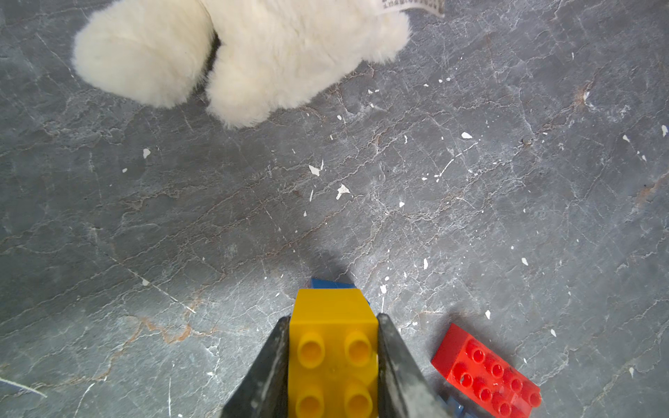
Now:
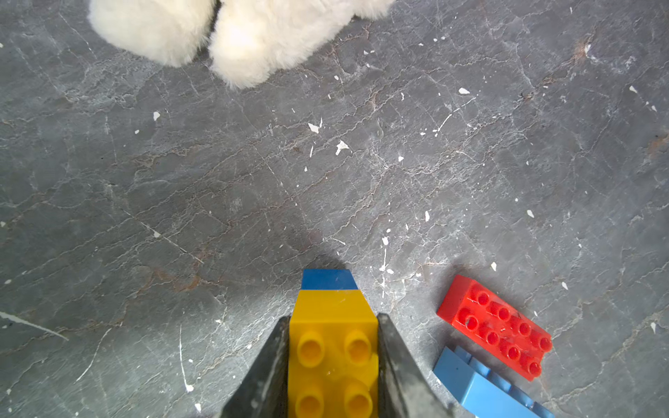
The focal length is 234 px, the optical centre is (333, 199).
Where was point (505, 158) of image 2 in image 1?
[503, 205]
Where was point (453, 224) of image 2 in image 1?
[450, 272]
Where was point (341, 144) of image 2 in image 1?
[342, 188]
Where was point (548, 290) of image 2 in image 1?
[538, 337]
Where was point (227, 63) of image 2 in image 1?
[225, 104]
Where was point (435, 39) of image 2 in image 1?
[440, 80]
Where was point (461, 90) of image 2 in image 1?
[464, 134]
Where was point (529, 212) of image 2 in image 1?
[523, 260]
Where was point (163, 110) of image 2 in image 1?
[154, 147]
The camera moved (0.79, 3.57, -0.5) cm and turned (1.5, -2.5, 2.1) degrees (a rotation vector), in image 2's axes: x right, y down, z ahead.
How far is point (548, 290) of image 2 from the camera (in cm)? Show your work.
Match in image 1: (538, 337)
Lens distortion: small, but non-square pixels can throw off triangulation
Depth ≈ 18.0 cm
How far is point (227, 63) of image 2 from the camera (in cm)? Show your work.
Match in image 1: (225, 104)
Lens distortion: small, but non-square pixels can throw off triangulation
Depth ≈ 15.4 cm
